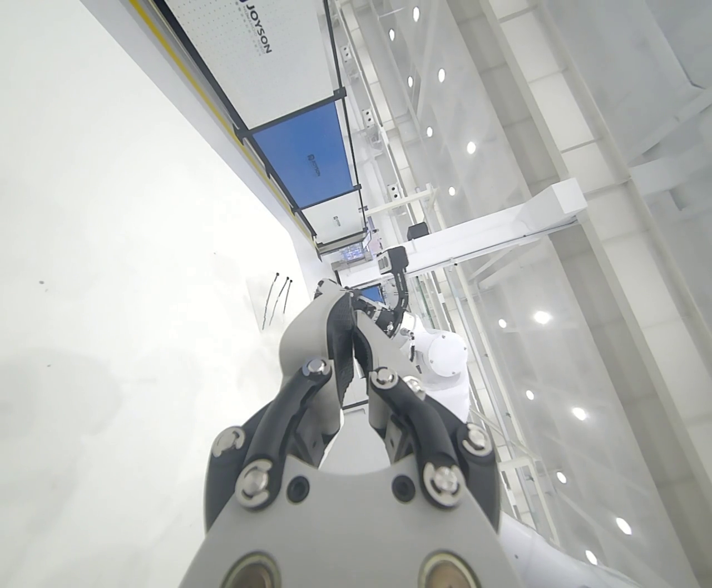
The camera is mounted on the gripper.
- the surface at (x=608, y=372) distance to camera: 2.9 m
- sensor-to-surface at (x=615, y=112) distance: 2.2 m
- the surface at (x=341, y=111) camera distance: 2.0 m
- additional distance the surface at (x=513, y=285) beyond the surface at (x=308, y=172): 1.5 m
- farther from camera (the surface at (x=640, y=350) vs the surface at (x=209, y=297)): the surface at (x=640, y=350)
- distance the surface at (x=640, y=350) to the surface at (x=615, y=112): 2.2 m
